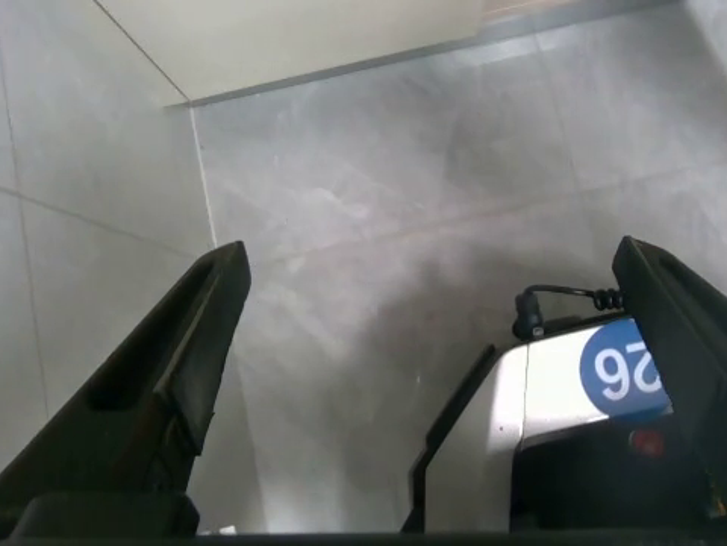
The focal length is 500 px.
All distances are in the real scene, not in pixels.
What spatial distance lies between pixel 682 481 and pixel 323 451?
0.465 m

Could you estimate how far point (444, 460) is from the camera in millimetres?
492

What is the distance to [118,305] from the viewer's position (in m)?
0.492

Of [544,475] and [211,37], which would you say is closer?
[544,475]

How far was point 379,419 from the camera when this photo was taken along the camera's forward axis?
0.731 m

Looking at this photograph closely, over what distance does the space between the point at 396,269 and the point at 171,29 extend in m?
0.415

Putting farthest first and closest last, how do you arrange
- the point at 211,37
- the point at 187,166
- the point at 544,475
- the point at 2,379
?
the point at 187,166
the point at 211,37
the point at 544,475
the point at 2,379

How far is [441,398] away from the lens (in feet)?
2.380

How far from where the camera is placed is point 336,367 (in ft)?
2.432

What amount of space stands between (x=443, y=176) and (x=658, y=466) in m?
0.486

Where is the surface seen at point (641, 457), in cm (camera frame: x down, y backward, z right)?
(17.9, -46.0, 27.1)

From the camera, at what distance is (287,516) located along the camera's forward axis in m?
0.728

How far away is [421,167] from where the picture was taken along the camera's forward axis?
0.771 metres

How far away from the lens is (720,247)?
0.730m

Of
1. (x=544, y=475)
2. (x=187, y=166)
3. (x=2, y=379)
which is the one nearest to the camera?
(x=2, y=379)

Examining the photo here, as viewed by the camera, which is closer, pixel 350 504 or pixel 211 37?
pixel 211 37

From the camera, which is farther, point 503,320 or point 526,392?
point 503,320

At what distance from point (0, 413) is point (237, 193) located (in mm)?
496

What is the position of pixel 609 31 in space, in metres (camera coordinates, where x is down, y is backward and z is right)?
(-0.394, -0.780, 0.401)

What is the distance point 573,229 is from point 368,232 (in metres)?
0.315

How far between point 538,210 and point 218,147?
19.96 inches

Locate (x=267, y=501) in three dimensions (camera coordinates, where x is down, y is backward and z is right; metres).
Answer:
(0.335, -0.734, -0.140)

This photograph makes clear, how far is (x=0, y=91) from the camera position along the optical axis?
1.322 ft
